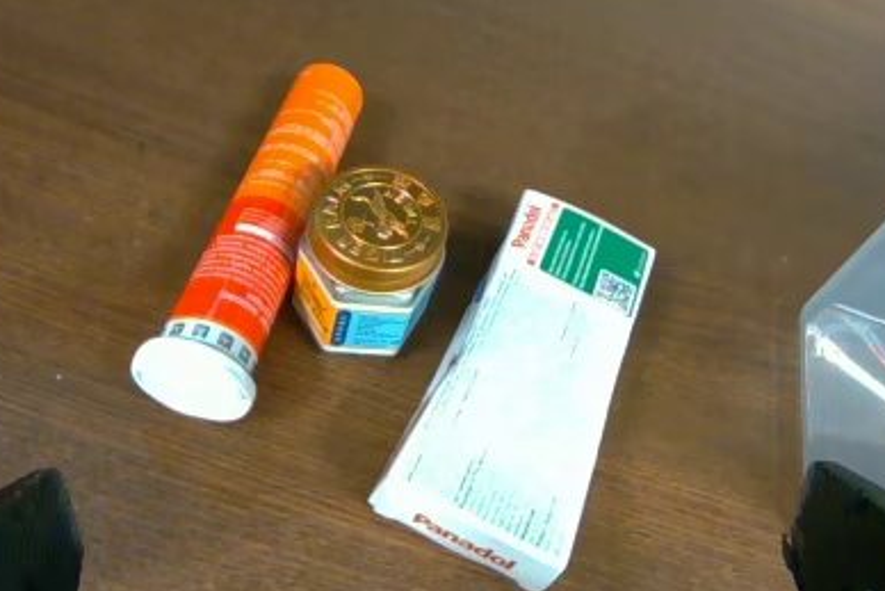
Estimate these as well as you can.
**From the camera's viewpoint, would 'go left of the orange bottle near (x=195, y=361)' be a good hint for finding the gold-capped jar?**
No

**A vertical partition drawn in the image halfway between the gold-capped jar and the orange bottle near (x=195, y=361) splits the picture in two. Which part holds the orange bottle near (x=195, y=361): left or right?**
Left

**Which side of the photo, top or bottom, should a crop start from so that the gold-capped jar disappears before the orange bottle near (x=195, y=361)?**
Top

